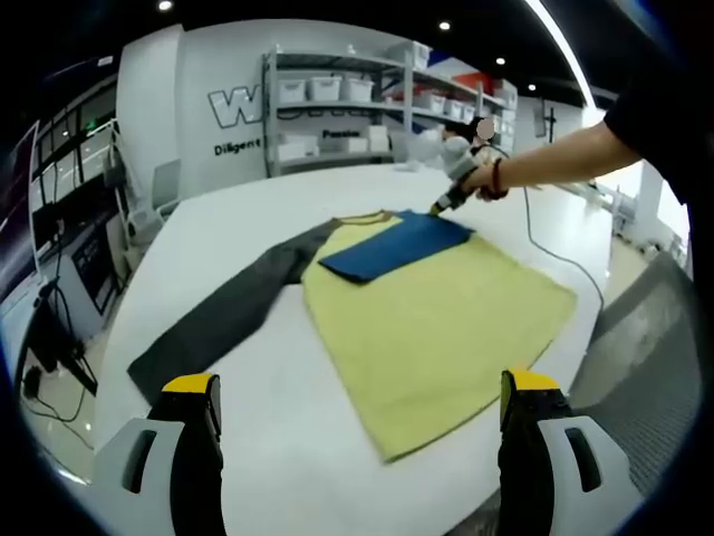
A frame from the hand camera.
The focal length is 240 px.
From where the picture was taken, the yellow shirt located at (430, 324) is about 25.0 centimeters away.
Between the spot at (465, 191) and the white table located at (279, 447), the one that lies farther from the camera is the spot at (465, 191).
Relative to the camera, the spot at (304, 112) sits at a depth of 225.0 centimeters.
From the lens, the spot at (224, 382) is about 17.9 centimeters away.
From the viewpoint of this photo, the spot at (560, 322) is 23.2 centimeters away.
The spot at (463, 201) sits 43.8 centimeters from the camera.
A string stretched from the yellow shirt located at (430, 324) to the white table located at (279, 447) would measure 19.5 centimeters.
